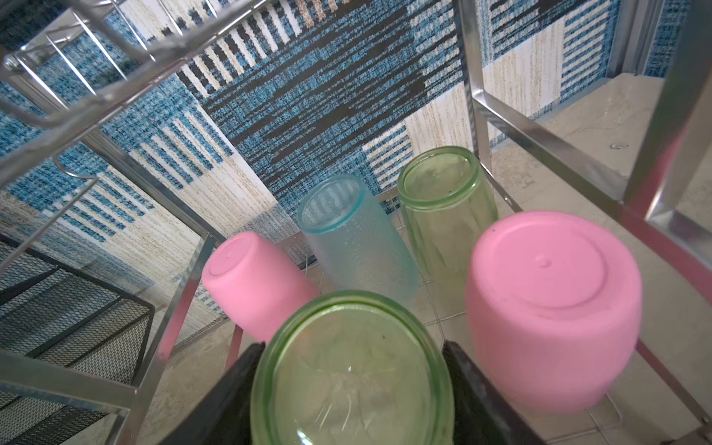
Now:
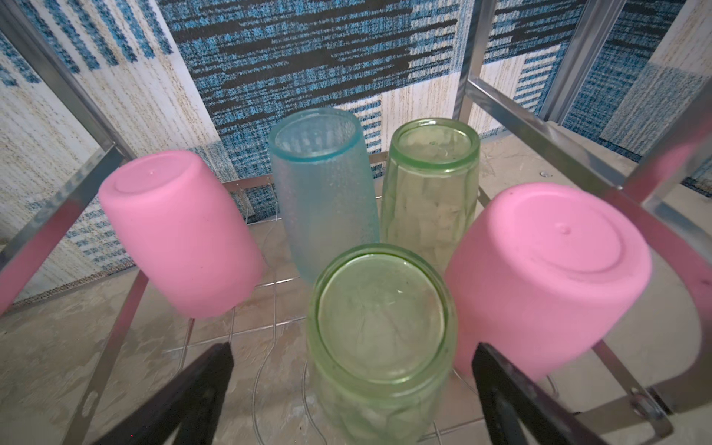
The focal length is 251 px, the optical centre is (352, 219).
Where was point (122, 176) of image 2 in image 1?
[213, 261]
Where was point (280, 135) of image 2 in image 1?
[306, 208]
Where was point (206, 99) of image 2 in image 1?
[261, 176]
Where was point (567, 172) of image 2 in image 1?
[573, 185]
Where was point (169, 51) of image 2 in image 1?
[231, 153]
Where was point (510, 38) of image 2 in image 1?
[536, 11]
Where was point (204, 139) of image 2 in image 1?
[266, 206]
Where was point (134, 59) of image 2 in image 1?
[211, 167]
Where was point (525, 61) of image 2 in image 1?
[566, 24]
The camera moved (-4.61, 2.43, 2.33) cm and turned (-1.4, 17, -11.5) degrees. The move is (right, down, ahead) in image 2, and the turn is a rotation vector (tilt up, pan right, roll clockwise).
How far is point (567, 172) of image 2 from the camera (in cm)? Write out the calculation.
Same point in image 1: (573, 185)
Lens distortion: small
Corrected for the turn = (573, 185) rotated by (1.4, -17, 11.5) degrees = (468, 216)
Shift in x = 468 - 567 = -99 px
Pixels from centre = 468 - 352 = 116 px
Depth = (focal length × move right - pixels from centre × move ahead) / shift = (251 × (-4.61) - 116 × 2.33) / (-99) = (-1157.11 - 270.28) / (-99) = -1427.39 / (-99) = 14.4 cm
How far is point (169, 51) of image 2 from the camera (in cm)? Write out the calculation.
Same point in image 1: (231, 153)
Lens distortion: small, but non-square pixels can throw off triangulation
Estimated depth ≈ 23.1 cm
